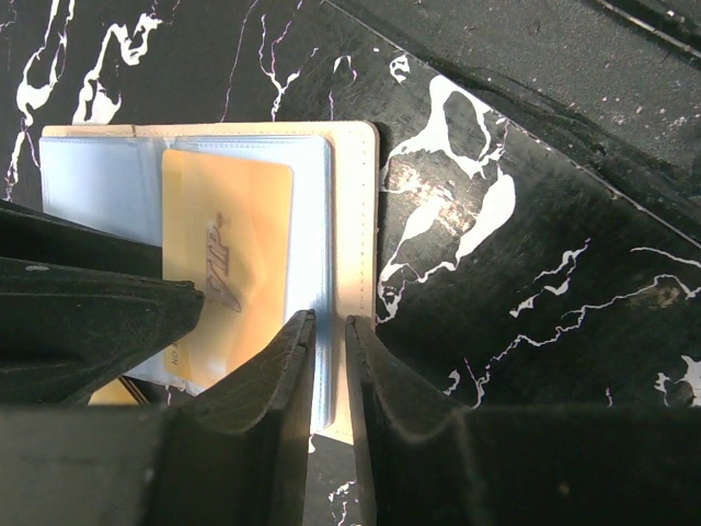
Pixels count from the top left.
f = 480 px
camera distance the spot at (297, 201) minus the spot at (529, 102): 2 cm
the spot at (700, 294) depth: 11 cm
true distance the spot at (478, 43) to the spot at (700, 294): 8 cm
